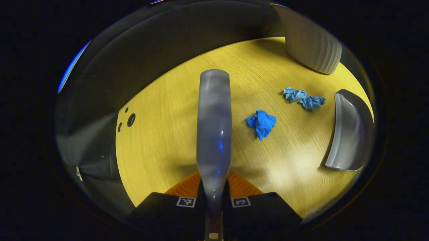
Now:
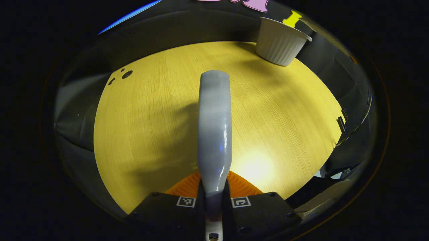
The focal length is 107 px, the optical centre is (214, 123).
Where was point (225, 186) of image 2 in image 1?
on the gripper
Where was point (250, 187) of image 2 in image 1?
on the gripper
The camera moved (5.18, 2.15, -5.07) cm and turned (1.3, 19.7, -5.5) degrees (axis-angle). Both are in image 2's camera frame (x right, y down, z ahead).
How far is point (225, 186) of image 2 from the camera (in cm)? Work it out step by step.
Same point in image 1: it moves with the camera, so can't triangulate
Estimated depth ≈ 9.3 cm
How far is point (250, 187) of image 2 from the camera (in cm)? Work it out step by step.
Same point in image 1: it moves with the camera, so can't triangulate
Estimated depth ≈ 8.4 cm
